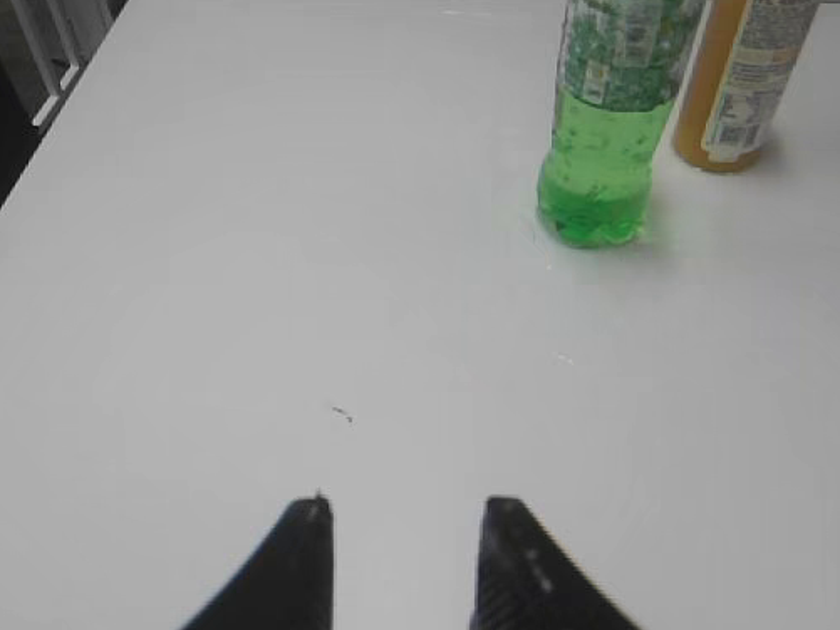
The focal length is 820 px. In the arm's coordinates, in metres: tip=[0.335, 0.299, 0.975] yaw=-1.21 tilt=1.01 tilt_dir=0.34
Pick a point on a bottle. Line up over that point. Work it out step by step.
Bottle: at (631, 12)
Going straight down, the gripper lands: below the picture
Error right in the picture ≈ 0.101 m
Error up in the picture ≈ 0.279 m
Picture right, in the arm's axes = (cos(yaw), sin(yaw)) = (cos(-1.21), sin(-1.21)) = (0.353, -0.936)
Picture up, in the arm's axes = (-sin(yaw), cos(yaw)) = (0.936, 0.353)
Move = error right * picture right + error up * picture up = 0.101 * (0.353, -0.936) + 0.279 * (0.936, 0.353) = (0.297, 0.004) m
Goal = tip + move = (0.335, 0.299) + (0.297, 0.004) = (0.632, 0.303) m
Length of the move = sqrt(0.297^2 + 0.004^2) = 0.297 m
Already lined up (within 0.02 m)? 0.297 >= 0.02, so no
